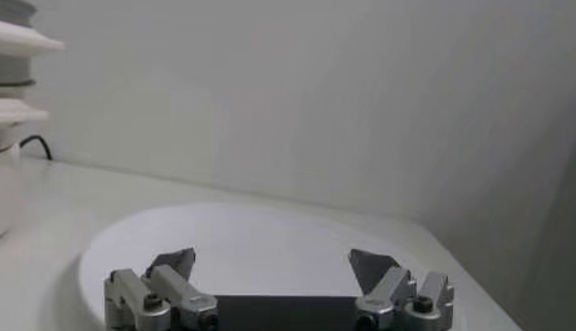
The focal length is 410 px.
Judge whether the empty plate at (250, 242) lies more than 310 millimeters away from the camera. Yes
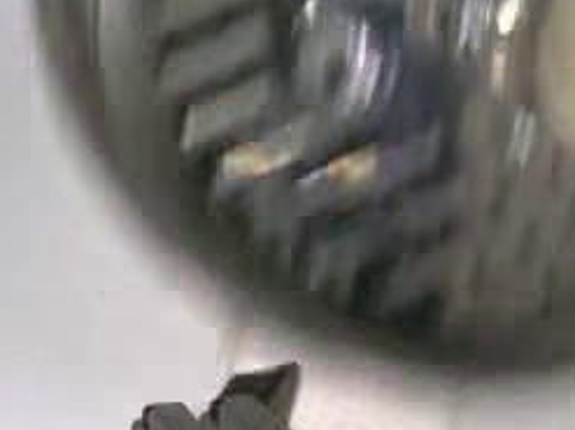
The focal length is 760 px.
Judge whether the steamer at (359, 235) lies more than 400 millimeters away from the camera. No
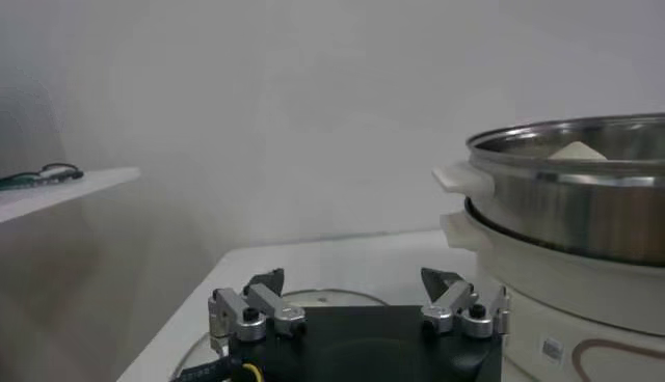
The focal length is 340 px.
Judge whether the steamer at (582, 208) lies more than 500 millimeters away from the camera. No
